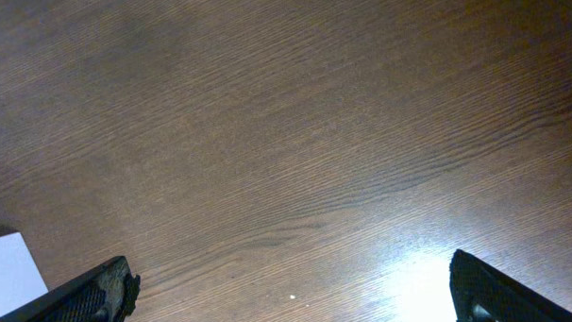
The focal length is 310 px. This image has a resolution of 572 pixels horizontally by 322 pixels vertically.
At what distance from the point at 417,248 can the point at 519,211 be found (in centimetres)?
11.5

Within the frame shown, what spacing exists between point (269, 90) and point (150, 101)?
0.132 meters

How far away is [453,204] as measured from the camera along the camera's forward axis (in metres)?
0.332

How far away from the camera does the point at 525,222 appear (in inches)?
13.04

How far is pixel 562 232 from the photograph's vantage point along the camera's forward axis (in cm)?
33.1

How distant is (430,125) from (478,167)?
68 mm

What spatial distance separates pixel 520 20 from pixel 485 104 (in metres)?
0.096

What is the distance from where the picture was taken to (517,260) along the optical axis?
33.2cm

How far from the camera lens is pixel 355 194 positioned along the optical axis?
333 mm

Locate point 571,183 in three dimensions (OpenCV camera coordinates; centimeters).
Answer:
(30.3, 2.4, 33.0)

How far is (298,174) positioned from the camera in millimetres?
333

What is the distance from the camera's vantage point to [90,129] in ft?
1.100

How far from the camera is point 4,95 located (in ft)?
1.102

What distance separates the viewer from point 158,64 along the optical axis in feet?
1.094

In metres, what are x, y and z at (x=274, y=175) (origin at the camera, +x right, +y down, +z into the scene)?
(-0.013, 0.015, 0.334)

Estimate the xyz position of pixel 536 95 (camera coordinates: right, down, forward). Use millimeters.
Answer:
(266, -69, 329)

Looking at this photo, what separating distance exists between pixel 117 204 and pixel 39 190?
0.093m

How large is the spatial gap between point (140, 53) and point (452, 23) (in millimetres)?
341
